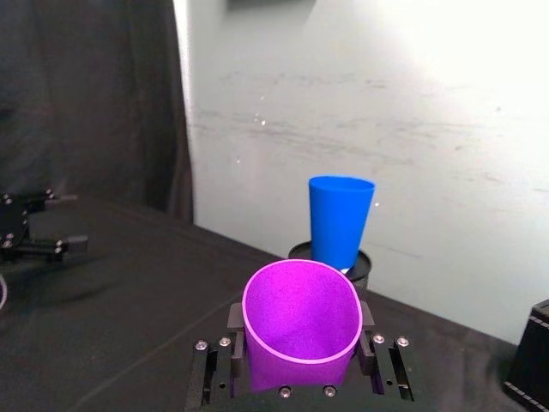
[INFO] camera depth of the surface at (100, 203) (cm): 75.9
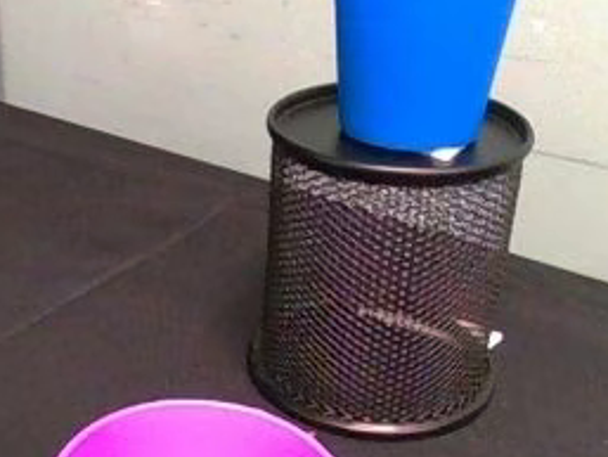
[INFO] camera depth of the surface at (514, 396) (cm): 35.4
